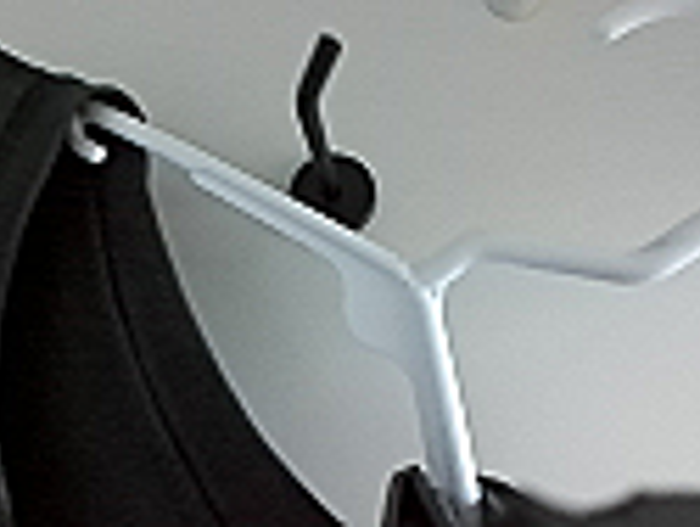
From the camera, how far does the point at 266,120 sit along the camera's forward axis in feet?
0.862

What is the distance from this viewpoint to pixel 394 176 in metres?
0.248

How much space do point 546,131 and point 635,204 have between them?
5.5 centimetres

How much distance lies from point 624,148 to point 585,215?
1.55 inches

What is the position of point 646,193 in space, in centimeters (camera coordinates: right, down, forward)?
(14.3, -3.4, 24.3)

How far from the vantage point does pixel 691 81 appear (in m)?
0.254

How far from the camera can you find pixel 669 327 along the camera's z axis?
24.1cm

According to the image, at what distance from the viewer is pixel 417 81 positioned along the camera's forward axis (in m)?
0.259

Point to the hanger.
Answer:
(417, 299)

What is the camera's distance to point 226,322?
24.7 cm

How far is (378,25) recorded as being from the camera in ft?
0.877

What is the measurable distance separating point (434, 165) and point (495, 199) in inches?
1.34

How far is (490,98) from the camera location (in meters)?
0.255

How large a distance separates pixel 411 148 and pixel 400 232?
0.044 metres

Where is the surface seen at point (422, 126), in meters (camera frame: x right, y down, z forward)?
(0.036, -0.069, 0.254)

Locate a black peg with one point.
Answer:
(327,170)
